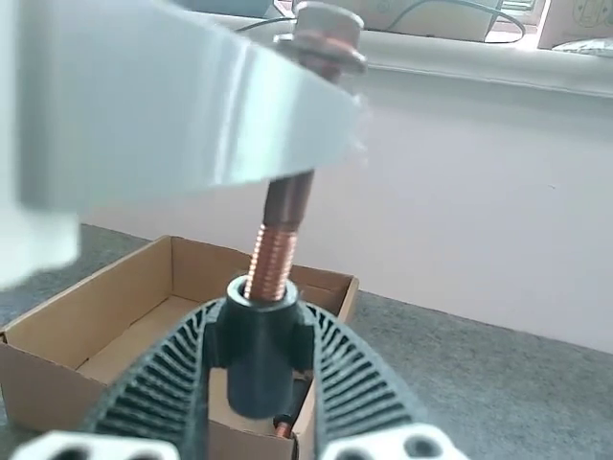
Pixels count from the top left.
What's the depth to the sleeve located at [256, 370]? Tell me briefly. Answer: Around 11.0 cm.
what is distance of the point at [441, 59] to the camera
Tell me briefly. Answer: Depth: 37.9 cm.
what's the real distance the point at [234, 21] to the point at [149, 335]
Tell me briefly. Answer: Close to 30.1 cm.
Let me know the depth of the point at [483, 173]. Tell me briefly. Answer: The camera is 41.1 cm from the point at [483, 173].
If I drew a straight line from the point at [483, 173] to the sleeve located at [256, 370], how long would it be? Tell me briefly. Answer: Straight line: 36.2 cm.
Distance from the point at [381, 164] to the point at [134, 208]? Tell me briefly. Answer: Best guess: 31.2 cm.
